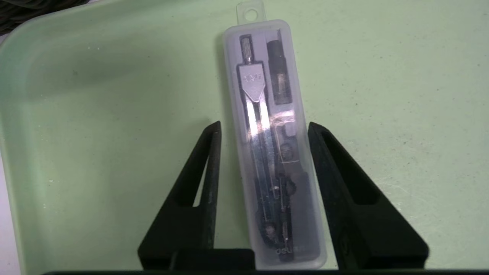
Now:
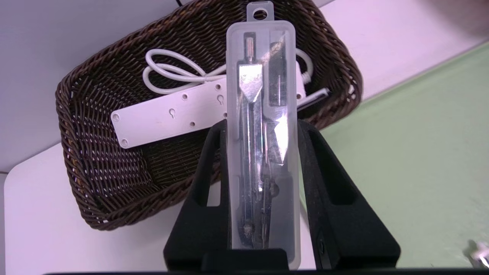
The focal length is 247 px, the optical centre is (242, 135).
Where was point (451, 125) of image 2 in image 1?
[336, 69]
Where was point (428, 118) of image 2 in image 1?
[302, 46]
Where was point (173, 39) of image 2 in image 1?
out of view
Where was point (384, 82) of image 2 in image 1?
out of view
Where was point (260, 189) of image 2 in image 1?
moved
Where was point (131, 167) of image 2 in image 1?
out of view
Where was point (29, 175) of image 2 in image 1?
out of view
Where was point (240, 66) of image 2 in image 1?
moved
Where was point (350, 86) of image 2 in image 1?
out of view
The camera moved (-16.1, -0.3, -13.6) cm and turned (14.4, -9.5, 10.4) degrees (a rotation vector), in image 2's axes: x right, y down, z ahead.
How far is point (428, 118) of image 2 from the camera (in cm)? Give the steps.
In image 1: (302, 46)
Lens distortion: small
With the camera's turn undone = (302, 46) rotated by (-14.4, 9.5, -10.4) degrees = (331, 96)
Shift in x = 331 − 428 = -97 px
Pixels from centre = 331 − 242 = 89 px
Depth = (focal length × move right − pixels from centre × move ahead) ÷ shift = (247 × (-16.1) − 89 × (-13.6)) ÷ (-97) = (-3976.7 − (-1210.4)) ÷ (-97) = -2766.3 ÷ (-97) = 28.5 cm
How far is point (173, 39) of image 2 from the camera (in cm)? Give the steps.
In image 1: out of view, so can't triangulate
Depth ≈ 29.7 cm
